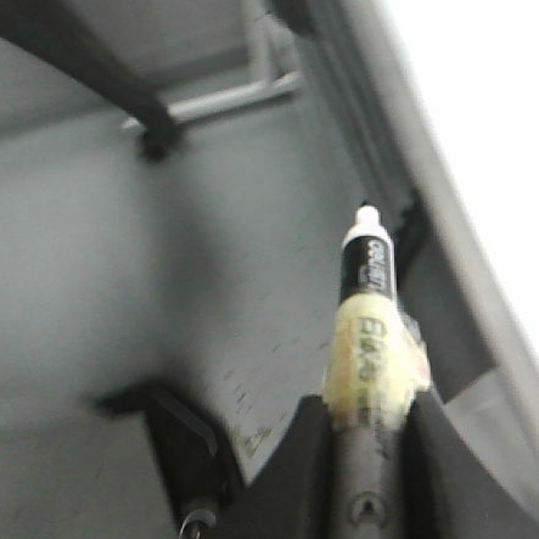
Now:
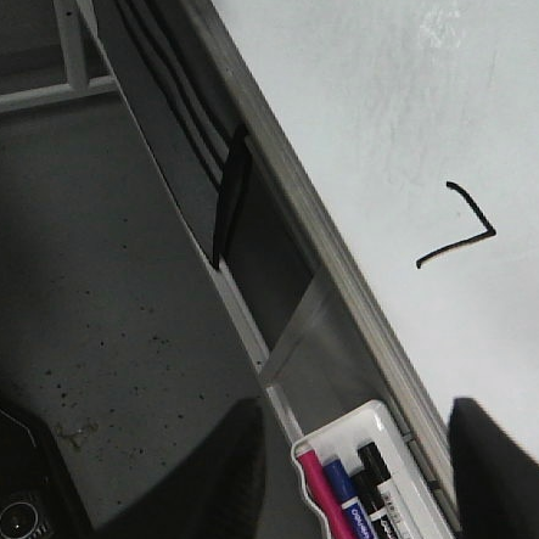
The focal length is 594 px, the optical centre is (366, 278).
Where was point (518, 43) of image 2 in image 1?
out of view
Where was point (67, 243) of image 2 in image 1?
[251, 247]
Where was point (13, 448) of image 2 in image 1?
[196, 452]
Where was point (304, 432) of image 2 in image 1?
hidden
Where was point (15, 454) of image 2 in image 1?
[197, 459]
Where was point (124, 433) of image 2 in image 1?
hidden
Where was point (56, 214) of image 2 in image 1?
[242, 218]
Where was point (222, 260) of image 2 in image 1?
hidden
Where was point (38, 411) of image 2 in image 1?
[219, 410]
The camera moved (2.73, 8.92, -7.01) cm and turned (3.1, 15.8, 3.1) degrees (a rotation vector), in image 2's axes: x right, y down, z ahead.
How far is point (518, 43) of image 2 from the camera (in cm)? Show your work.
Match in image 1: out of view, so can't triangulate
Estimated depth ≈ 31.1 cm
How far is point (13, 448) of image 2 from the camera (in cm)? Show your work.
Match in image 1: (196, 452)
Lens distortion: small
With the camera's turn undone = (196, 452) rotated by (-3.1, -15.8, -3.1) degrees = (5, 528)
Disparity in y = 528 − 448 = 80 px
Pixels from centre = 528 − 278 = 250 px
Depth = (focal length × move down − pixels from centre × move ahead) / disparity = (594 × 8.92 − 250 × (-7.01)) / 80 = (5298.48 − (-1752.5)) / 80 = 7050.98 / 80 = 88.1 cm
